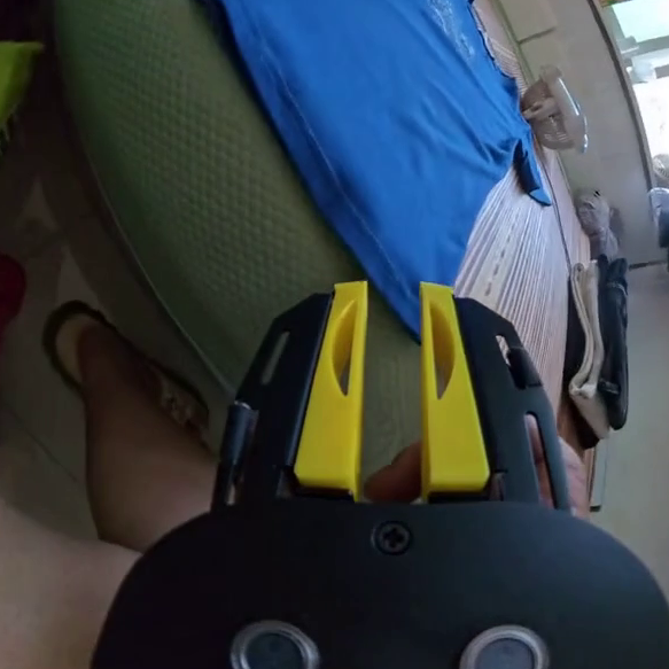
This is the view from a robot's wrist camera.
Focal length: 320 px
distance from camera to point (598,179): 1.740 metres
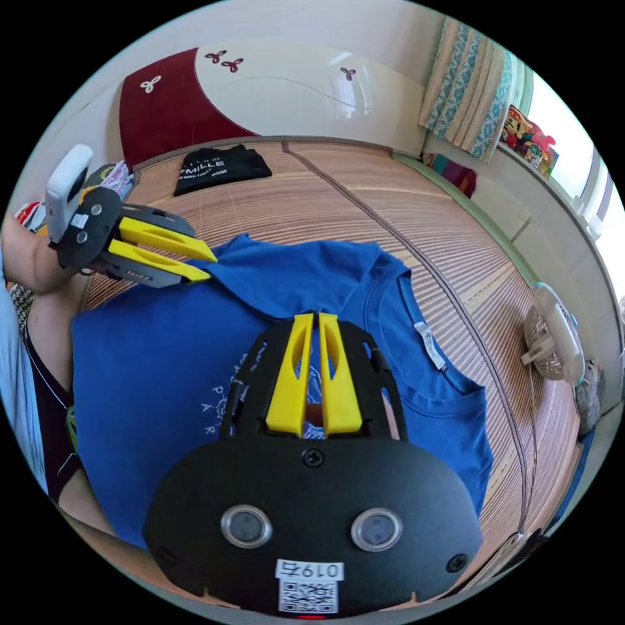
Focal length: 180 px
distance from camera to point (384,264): 0.381 metres
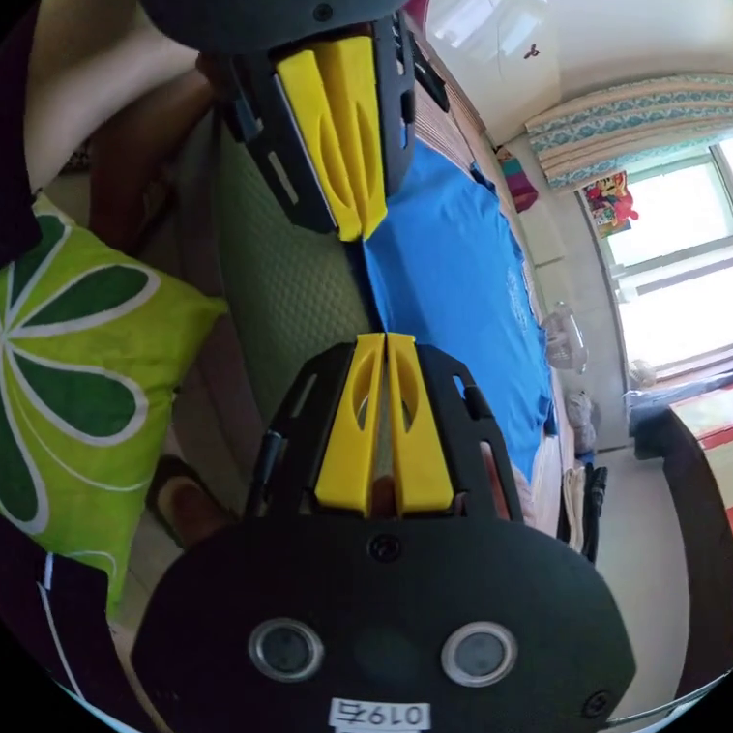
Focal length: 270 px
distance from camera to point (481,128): 1.523 metres
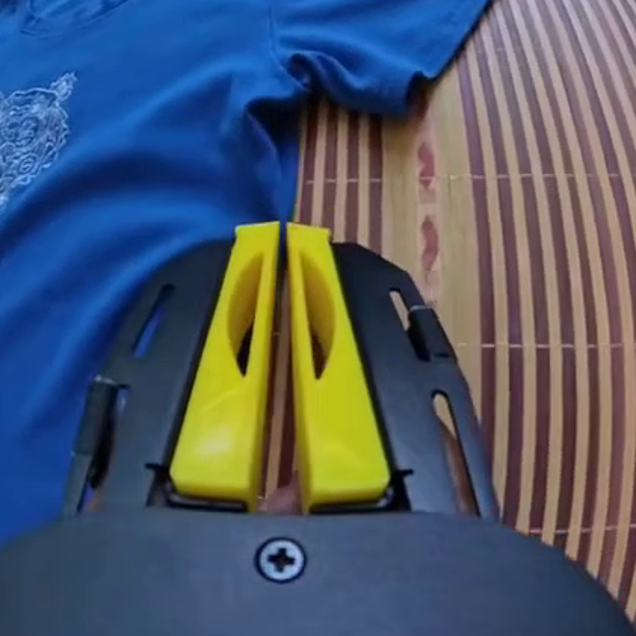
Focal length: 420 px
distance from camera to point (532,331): 0.231 metres
